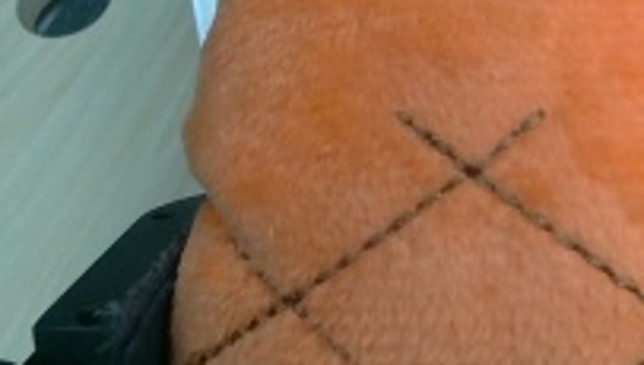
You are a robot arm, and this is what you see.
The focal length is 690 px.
the depth at pixel 138,338 (centimeters)? Round it. Say it as you would aloud.

Seven centimetres.

Checking: how far is pixel 176,147 from pixel 128,296 (centimeters)? Round it. Say it as you would aloud.

Twenty-six centimetres.

Which has the larger depth value, pixel 176,147 or pixel 255,239?

Pixel 176,147.

how far apart pixel 255,239 and pixel 582,328
I need it in centimeters. Round it. Say it as you would aloud.

Three centimetres.

Out of pixel 582,328 and pixel 163,122, which is closer in?

Pixel 582,328.

How much distance separates the camera from pixel 128,296 (centimeters)? Round it. Say it as you would aloud.

Seven centimetres.

need distance pixel 264,233 to pixel 138,338
I need it in centimeters. Round it. Say it as you would aloud.

Two centimetres.

